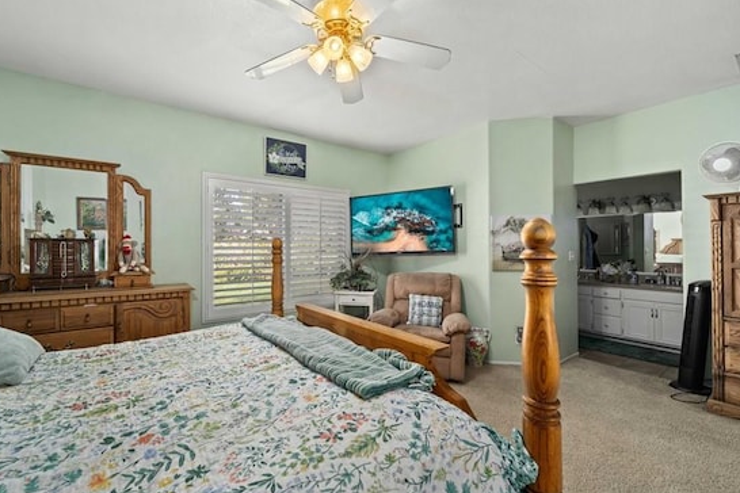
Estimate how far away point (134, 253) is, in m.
2.996
